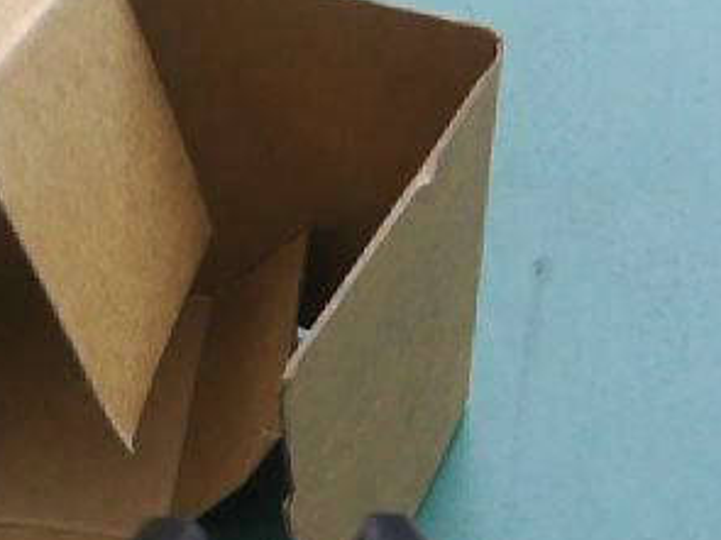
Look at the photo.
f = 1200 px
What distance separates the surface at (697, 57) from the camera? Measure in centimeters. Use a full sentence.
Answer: The z-distance from the camera to the surface at (697, 57) is 53.1 cm.
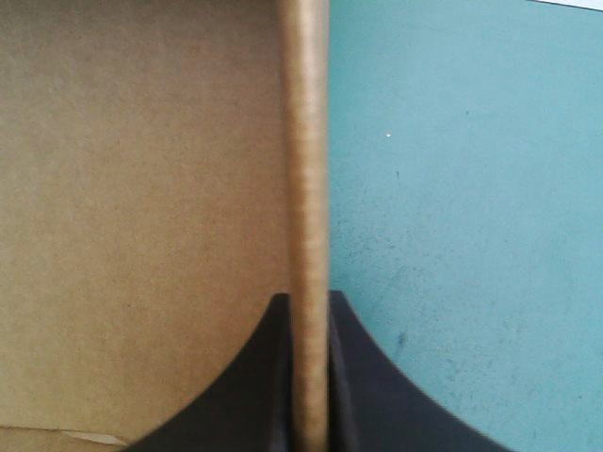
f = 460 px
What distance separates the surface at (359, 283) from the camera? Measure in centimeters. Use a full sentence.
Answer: The z-distance from the camera to the surface at (359, 283) is 39.9 cm.
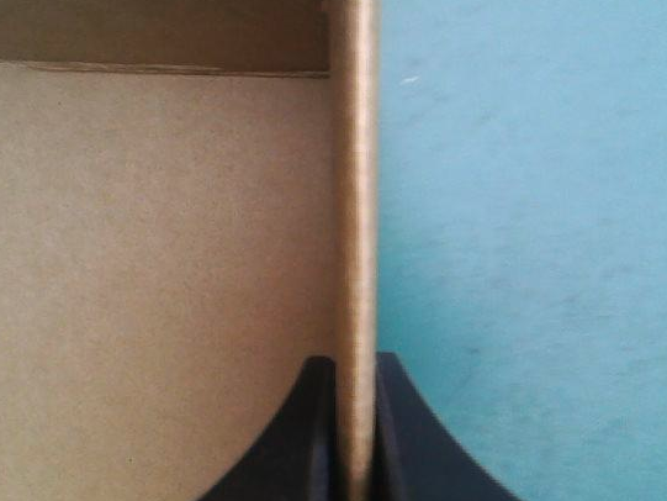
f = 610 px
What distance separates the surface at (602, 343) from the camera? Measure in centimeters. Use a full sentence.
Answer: The z-distance from the camera to the surface at (602, 343) is 19.7 cm.
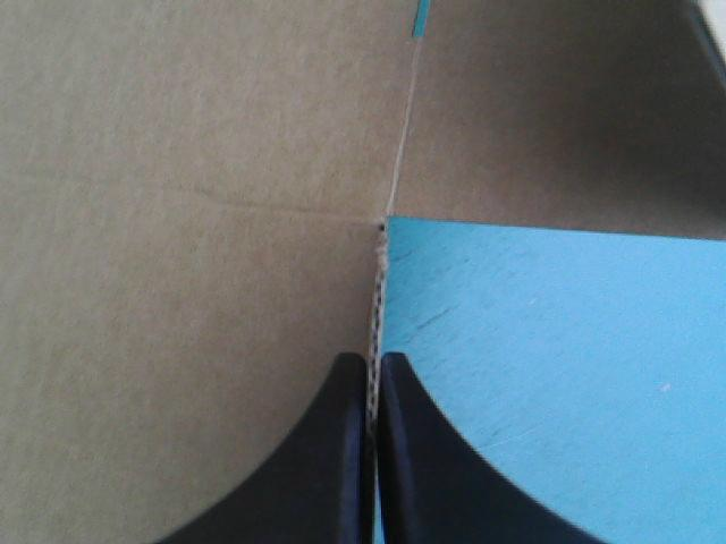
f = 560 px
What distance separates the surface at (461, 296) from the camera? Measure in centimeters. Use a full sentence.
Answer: The z-distance from the camera to the surface at (461, 296) is 38.3 cm.
